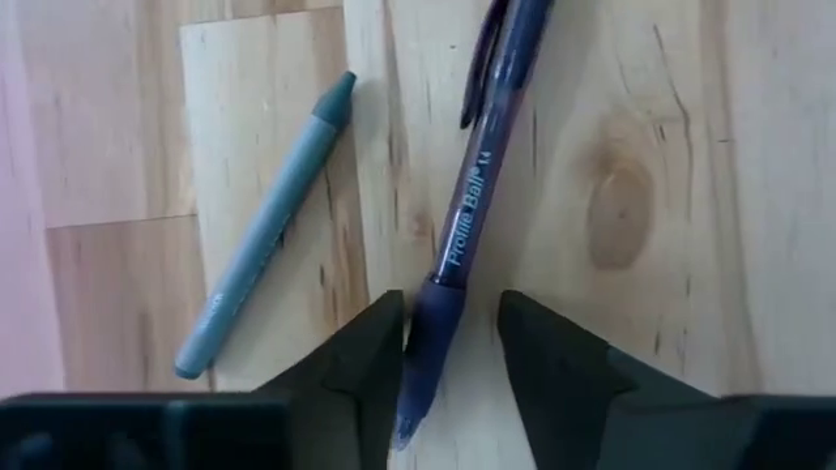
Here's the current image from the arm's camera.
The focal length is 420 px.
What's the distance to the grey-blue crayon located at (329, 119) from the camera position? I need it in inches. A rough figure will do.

The camera is 4 inches from the grey-blue crayon located at (329, 119).

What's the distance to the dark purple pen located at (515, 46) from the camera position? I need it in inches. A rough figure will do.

The camera is 4 inches from the dark purple pen located at (515, 46).

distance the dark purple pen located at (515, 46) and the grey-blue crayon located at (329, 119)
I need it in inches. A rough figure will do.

Approximately 2 inches.

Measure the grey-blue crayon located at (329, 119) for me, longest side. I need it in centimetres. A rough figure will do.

Best guess, 9 centimetres.

